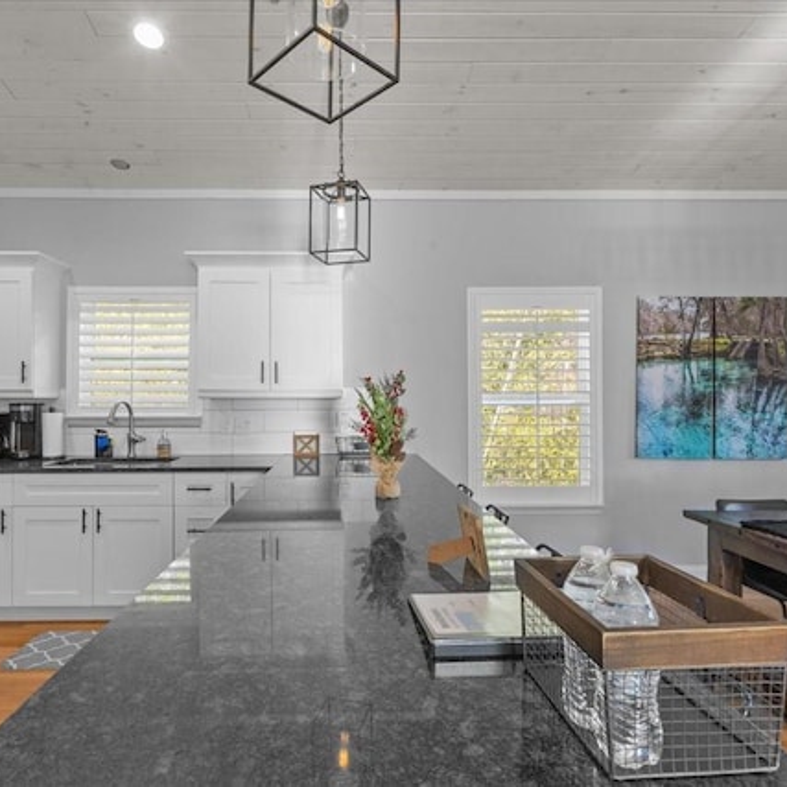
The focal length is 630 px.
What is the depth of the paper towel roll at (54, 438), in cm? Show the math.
Opposite edges: (52, 411), (52, 459)
Physical size ≈ 33.3 cm
Size in pixels = 459 - 411 = 48 px
Distance from the camera = focal length · physical size / size in pixels = 630 · 33.3 / 48 = 437.1 cm
